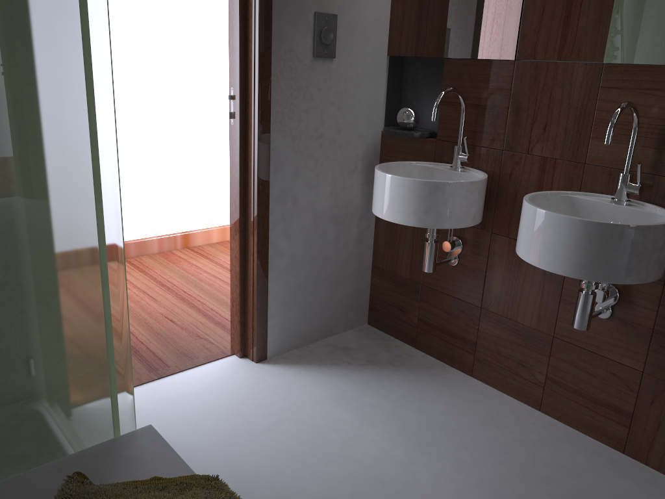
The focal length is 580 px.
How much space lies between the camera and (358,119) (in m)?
2.47

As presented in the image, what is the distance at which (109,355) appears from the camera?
1.18 meters

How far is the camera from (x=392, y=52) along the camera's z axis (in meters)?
2.46

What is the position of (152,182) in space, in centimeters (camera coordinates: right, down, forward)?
(-113, -42, 361)

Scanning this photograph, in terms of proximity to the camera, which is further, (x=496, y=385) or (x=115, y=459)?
(x=496, y=385)

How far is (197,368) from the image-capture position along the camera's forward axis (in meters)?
2.39

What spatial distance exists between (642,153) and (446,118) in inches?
30.1

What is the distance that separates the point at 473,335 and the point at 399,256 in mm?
495

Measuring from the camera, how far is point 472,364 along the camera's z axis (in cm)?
241

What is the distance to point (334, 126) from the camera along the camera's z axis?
2395 mm

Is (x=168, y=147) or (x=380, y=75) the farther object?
(x=168, y=147)

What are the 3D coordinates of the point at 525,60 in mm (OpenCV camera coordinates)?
(675, -659, 2013)

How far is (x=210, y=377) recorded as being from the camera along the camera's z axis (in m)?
2.33

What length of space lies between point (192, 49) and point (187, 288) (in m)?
1.49

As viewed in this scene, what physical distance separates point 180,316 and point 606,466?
1.95 meters

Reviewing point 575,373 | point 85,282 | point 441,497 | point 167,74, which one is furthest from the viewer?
point 167,74

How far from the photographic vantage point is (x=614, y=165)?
184 cm

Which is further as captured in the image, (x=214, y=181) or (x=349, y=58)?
(x=214, y=181)

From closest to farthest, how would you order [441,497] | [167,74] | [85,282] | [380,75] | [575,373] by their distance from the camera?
1. [85,282]
2. [441,497]
3. [575,373]
4. [380,75]
5. [167,74]

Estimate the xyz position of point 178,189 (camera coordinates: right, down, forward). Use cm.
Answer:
(-100, -39, 374)

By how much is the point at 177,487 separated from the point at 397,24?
79.3 inches

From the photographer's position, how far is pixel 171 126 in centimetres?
360

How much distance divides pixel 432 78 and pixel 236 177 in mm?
946
